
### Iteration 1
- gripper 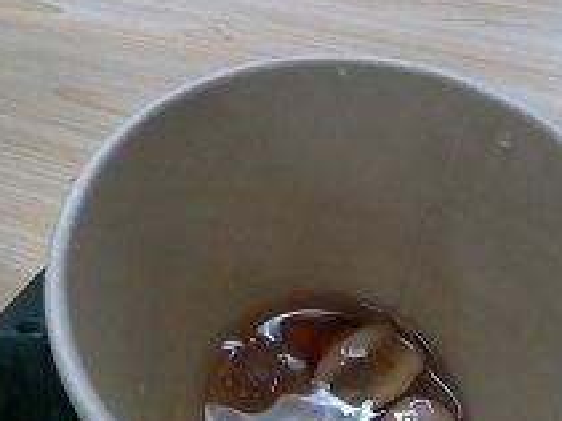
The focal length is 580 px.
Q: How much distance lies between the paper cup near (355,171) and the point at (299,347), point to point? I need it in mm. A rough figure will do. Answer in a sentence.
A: The vector from the paper cup near (355,171) to the point at (299,347) has a length of 47 mm.

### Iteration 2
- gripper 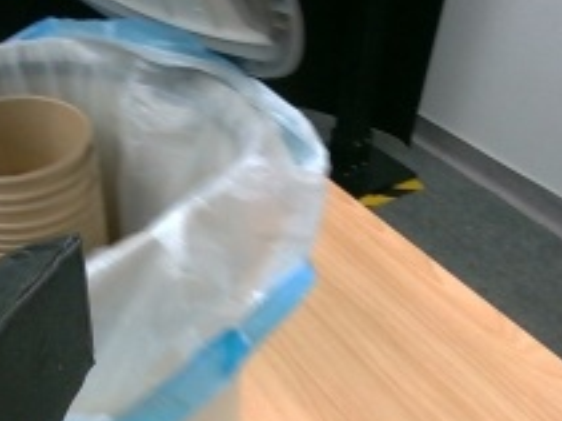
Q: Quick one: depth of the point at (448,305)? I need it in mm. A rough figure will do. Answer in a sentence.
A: The point at (448,305) has a depth from the camera of 500 mm.
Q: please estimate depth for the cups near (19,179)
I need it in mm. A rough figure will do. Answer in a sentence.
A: Measured from the camera, the cups near (19,179) are 256 mm away.
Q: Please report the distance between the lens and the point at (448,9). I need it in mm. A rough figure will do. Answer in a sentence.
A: Relative to the camera, the point at (448,9) sits at a depth of 1669 mm.
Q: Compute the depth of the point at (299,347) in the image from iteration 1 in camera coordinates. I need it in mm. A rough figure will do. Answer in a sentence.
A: Along the camera's viewing axis, the point at (299,347) in the image from iteration 1 is 130 mm out.
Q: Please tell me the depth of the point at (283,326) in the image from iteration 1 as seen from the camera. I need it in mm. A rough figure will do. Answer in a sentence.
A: The depth of the point at (283,326) in the image from iteration 1 is 135 mm.
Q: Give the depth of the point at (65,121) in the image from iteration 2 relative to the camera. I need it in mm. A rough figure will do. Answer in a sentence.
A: The point at (65,121) in the image from iteration 2 sits 309 mm from the camera.
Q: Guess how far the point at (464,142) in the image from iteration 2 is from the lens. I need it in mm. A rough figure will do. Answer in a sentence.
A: Along the camera's viewing axis, the point at (464,142) in the image from iteration 2 is 1766 mm out.
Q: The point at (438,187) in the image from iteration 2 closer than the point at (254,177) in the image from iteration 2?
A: no
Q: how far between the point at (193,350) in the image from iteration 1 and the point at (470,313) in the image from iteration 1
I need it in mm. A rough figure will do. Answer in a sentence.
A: Between the point at (193,350) in the image from iteration 1 and the point at (470,313) in the image from iteration 1, the distance is 53 mm.
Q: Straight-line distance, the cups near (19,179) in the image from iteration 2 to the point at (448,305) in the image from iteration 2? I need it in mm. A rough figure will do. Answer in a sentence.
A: Measured in 3D, the distance from the cups near (19,179) in the image from iteration 2 to the point at (448,305) in the image from iteration 2 is 370 mm.
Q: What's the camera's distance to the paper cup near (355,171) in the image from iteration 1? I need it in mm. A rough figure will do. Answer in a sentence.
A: Seen from the camera, the paper cup near (355,171) in the image from iteration 1 lies at a depth of 104 mm.
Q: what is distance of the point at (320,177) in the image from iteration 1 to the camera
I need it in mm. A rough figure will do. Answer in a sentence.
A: The depth of the point at (320,177) in the image from iteration 1 is 105 mm.
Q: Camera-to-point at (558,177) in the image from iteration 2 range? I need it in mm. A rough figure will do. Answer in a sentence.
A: Along the camera's viewing axis, the point at (558,177) in the image from iteration 2 is 1551 mm out.
